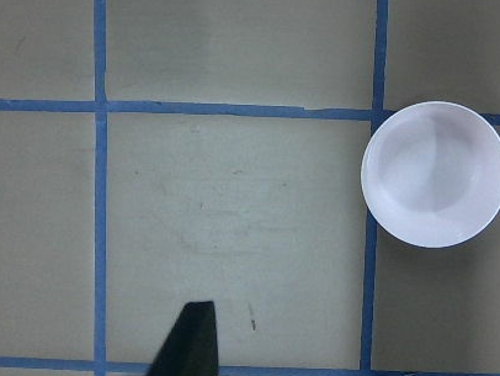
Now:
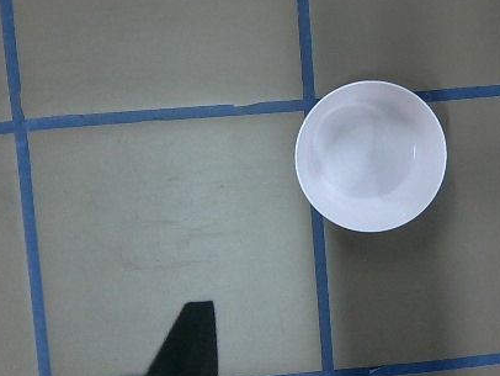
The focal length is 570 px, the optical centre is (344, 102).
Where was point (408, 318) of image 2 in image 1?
[448, 330]
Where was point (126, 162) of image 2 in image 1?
[196, 151]
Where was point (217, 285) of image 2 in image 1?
[269, 277]
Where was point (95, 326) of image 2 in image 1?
[151, 301]
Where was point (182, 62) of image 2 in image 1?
[260, 62]
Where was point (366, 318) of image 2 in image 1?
[408, 325]
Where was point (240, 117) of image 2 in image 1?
[309, 121]
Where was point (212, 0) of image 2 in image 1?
[294, 5]
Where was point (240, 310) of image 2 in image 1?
[289, 303]
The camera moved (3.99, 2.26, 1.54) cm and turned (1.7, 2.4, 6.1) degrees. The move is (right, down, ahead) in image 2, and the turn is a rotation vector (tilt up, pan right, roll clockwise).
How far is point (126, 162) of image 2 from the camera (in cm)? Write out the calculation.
In image 1: (196, 151)
Lens distortion: small
With the camera's turn undone = (196, 151) rotated by (-1.7, -2.4, -6.1) degrees = (177, 186)
Disparity in x = 177 − 126 = 51 px
Pixels from centre = 177 − 344 = -167 px
Depth = (focal length × move right − pixels from centre × move ahead) / disparity = (570 × 3.99 − (-167) × 1.54) / 51 = (2274.3 − (-257.18)) / 51 = 2531.48 / 51 = 49.6 cm
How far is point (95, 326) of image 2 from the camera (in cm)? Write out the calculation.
In image 1: (151, 301)
Lens distortion: small
With the camera's turn undone = (151, 301) rotated by (-1.7, -2.4, -6.1) degrees = (146, 345)
Disparity in x = 146 − 95 = 51 px
Pixels from centre = 146 − 344 = -198 px
Depth = (focal length × move right − pixels from centre × move ahead) / disparity = (570 × 3.99 − (-198) × 1.54) / 51 = (2274.3 − (-304.92)) / 51 = 2579.22 / 51 = 50.6 cm
